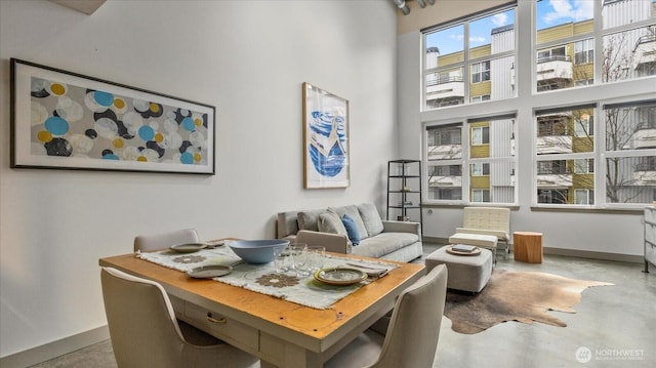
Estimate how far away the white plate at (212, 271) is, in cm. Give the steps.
Endpoints: (187, 271), (231, 271)
Real span ≈ 19.9 cm
Span in the image = 231 - 187 = 44 px
Focal length ≈ 320 px
Distance from the camera = focal length · real span / span in the image = 320 · 19.9 / 44 = 144.7 cm
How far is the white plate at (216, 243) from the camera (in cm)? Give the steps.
Endpoints: (206, 245), (225, 242)
Real span ≈ 13.4 cm
Span in the image = √((225 - 206)² + (245 - 242)²) = 19 px
Distance from the camera = focal length · real span / span in the image = 320 · 13.4 / 19 = 225.7 cm
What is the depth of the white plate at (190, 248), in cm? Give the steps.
Endpoints: (169, 248), (207, 246)
Real span ≈ 22.9 cm
Span in the image = √((207 - 169)² + (248 - 246)²) = 38 px
Distance from the camera = focal length · real span / span in the image = 320 · 22.9 / 38 = 192.8 cm
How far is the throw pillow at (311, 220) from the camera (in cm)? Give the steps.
Endpoints: (298, 212), (324, 212)
Real span ≈ 29.5 cm
Span in the image = 324 - 298 = 26 px
Distance from the camera = focal length · real span / span in the image = 320 · 29.5 / 26 = 363.1 cm
